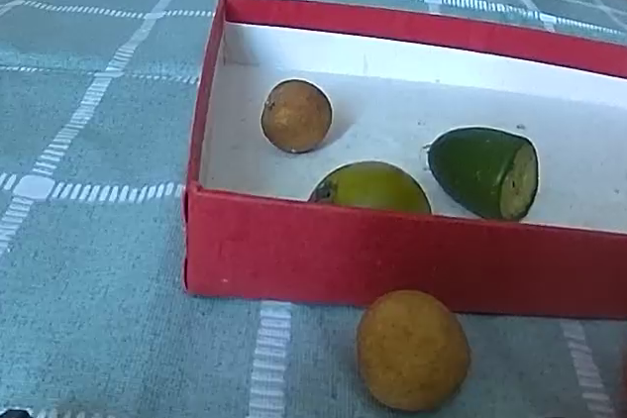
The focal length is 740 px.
> Set the gripper width for the brown fruit located at [298, 115]: how wide is it?
~1.0 inches
> So which is further, the red box located at [601, 110] or the brown fruit located at [298, 115]?
the red box
> How far from the brown fruit located at [298, 115] is the red box located at [601, 110]?
~7.2 inches
